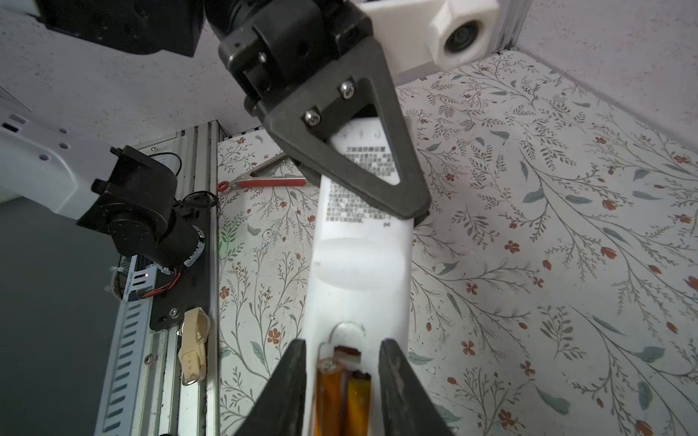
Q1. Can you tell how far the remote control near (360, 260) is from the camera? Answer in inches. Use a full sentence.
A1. Measured from the camera, the remote control near (360, 260) is 4.5 in away.

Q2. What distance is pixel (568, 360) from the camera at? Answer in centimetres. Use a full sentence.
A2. The distance from the camera to pixel (568, 360) is 25.7 cm.

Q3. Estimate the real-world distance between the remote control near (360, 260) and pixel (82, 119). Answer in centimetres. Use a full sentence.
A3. The estimated distance from pixel (82, 119) to the remote control near (360, 260) is 66.7 cm.

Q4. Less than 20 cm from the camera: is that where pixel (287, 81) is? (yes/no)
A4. yes

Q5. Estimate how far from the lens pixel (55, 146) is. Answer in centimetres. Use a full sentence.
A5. Pixel (55, 146) lies at roughly 21.1 cm from the camera.

